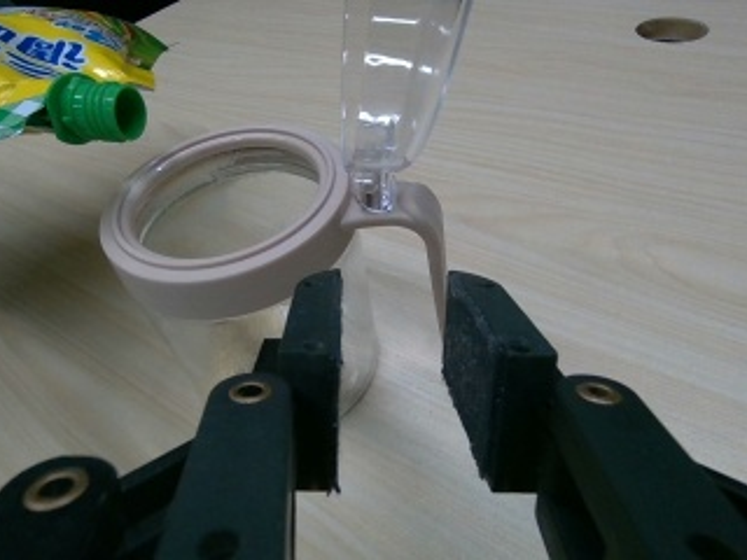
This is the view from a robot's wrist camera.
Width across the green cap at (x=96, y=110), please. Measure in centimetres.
1.6 centimetres.
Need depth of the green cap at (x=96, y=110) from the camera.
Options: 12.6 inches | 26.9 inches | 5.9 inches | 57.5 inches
5.9 inches
